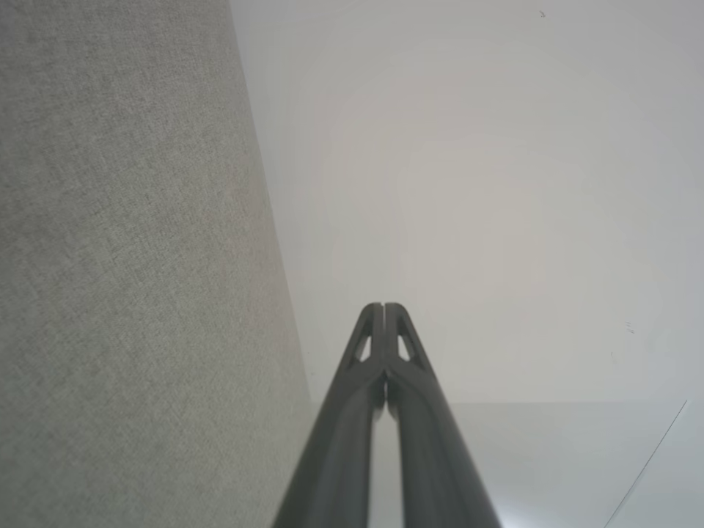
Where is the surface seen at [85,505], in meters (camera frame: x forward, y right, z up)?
(0.161, -0.114, -0.104)

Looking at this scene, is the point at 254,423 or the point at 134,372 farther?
the point at 254,423

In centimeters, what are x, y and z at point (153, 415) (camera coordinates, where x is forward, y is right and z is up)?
(20.0, -10.5, -8.1)

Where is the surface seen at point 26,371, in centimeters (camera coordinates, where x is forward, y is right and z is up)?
(13.7, -11.8, -3.9)

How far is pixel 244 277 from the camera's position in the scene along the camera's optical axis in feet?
1.022

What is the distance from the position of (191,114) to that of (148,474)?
21.7cm

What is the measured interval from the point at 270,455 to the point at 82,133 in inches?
12.69

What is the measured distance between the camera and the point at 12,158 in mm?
132

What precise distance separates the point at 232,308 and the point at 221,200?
84mm

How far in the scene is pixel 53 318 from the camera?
14.7cm

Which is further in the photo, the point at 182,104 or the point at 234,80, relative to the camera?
the point at 234,80

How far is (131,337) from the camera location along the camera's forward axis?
18.6 centimetres

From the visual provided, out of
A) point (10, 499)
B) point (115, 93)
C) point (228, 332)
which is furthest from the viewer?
point (228, 332)

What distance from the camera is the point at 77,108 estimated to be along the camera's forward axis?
6.18 inches

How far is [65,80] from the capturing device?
0.496 ft

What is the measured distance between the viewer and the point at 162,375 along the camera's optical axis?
206 mm

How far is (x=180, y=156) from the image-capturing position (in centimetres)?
22.7

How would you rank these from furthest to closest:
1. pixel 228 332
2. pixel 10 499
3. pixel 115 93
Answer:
pixel 228 332, pixel 115 93, pixel 10 499

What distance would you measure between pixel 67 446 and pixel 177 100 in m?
0.191

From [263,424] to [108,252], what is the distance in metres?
0.237

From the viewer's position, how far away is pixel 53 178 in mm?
147

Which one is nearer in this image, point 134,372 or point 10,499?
point 10,499

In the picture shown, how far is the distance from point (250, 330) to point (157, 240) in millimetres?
138
